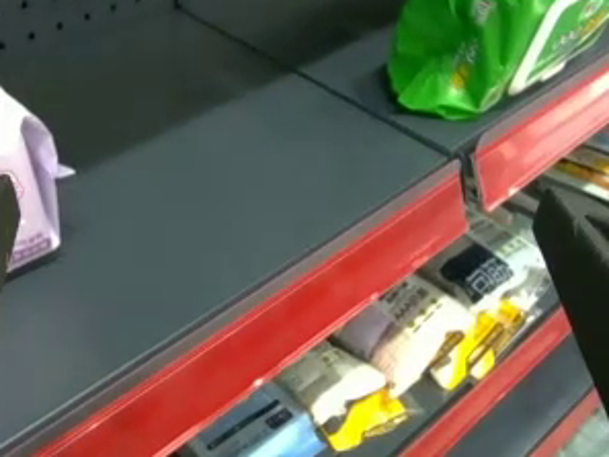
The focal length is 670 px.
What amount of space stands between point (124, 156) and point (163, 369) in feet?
0.55

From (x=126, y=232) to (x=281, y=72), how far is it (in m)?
0.20

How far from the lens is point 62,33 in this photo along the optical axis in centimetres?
53.5

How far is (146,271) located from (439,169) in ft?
0.61

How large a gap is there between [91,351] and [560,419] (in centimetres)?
109.6

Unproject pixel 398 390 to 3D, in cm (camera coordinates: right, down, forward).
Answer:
(10.4, 18.4, 77.7)

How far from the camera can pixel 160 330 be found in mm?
316

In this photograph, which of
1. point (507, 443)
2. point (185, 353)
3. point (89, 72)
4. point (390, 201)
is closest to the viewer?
point (185, 353)

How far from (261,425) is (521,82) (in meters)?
0.44

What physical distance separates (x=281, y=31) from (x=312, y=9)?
53 mm

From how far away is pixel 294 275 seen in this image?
0.35 m

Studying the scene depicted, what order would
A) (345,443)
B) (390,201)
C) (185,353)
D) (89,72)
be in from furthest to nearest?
(345,443)
(89,72)
(390,201)
(185,353)

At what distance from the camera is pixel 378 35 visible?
1.818 ft

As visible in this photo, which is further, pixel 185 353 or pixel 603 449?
pixel 603 449

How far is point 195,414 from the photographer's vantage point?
32.5 cm

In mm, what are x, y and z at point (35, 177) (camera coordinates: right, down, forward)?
(-127, -24, 305)

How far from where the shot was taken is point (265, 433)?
2.299 ft

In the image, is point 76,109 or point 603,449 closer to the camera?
point 76,109

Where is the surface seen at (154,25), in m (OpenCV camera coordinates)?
(-0.129, -0.173, 0.568)

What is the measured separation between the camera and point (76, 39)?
1.786ft

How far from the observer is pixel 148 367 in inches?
11.95

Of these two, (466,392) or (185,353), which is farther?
(466,392)

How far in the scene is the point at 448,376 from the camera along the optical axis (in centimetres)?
80.6
